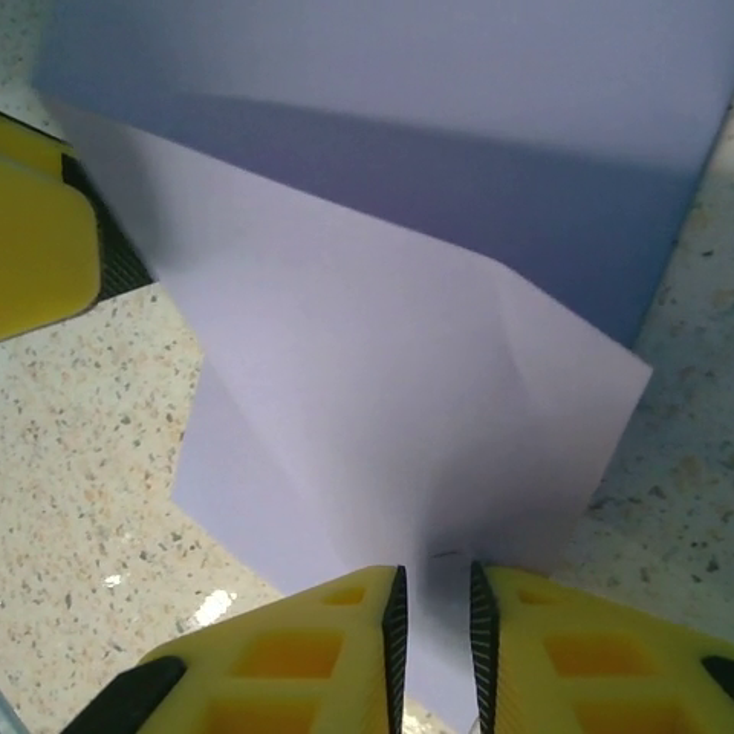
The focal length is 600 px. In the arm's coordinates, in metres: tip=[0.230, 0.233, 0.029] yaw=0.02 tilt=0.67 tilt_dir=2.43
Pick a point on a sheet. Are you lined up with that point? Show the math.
Sheet: pixel (438, 591)
Where the gripper would land if lowered vertically: (493, 558)
Error right in the picture ≈ -0.012 m
Error up in the picture ≈ -0.009 m
Picture right, in the arm's axes = (cos(yaw), sin(yaw)) = (cos(0.02), sin(0.02)) = (1.000, 0.020)
Picture up, in the arm's axes = (-sin(yaw), cos(yaw)) = (-0.020, 1.000)
Move = error right × picture right + error up × picture up = -0.012 × (1.000, 0.020) + (-0.009) × (-0.020, 1.000) = (-0.012, -0.009) m
Goal = tip + move = (0.230, 0.233) + (-0.012, -0.009) = (0.218, 0.224) m
Distance to move = √((-0.012)² + (-0.009)²) = 0.015 m
Lined up (within 0.02 m)? 0.015 < 0.02, so yes
